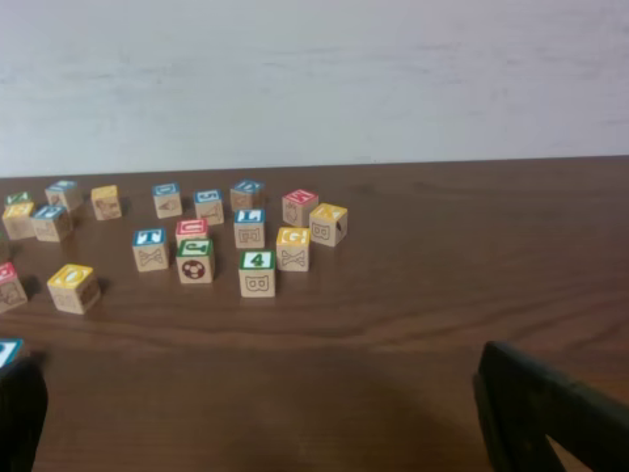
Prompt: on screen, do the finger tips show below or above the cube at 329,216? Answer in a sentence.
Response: The finger tips appear below the cube at 329,216 in the image.

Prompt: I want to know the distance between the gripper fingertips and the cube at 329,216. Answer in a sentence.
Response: The straight-line distance between the gripper tips and the cube at 329,216 is 34.6cm.

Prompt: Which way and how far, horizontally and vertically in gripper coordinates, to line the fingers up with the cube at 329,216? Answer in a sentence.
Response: The alignment correction needed for the cube at 329,216 in the tool frame is 7.6cm to the right and 9.0cm down.

